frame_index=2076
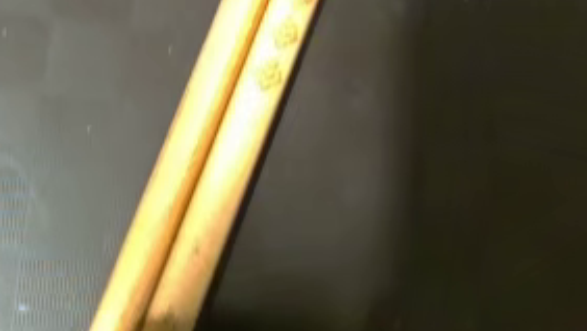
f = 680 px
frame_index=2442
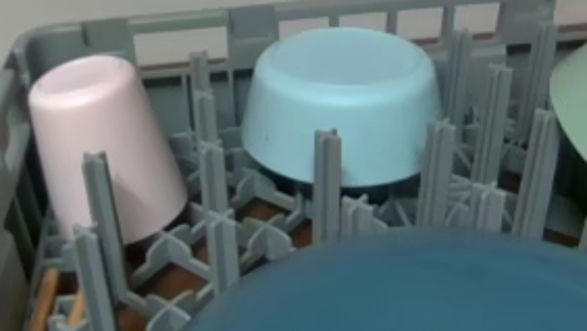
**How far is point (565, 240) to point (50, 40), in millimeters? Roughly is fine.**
320 mm.

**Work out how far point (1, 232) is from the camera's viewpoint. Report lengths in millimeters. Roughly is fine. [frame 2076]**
100 mm.

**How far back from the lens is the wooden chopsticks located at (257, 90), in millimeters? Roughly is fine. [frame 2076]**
106 mm.

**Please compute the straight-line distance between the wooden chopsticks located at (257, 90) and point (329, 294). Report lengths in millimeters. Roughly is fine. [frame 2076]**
35 mm.

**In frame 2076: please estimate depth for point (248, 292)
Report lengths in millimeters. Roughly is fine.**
107 mm.

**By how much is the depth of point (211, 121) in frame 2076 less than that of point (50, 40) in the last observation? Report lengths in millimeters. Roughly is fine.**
310 mm.

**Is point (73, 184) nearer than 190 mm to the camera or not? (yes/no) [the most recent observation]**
No.

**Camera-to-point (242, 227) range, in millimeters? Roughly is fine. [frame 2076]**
107 mm.

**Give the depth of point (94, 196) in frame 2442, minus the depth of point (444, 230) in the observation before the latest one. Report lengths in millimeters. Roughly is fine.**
183 mm.

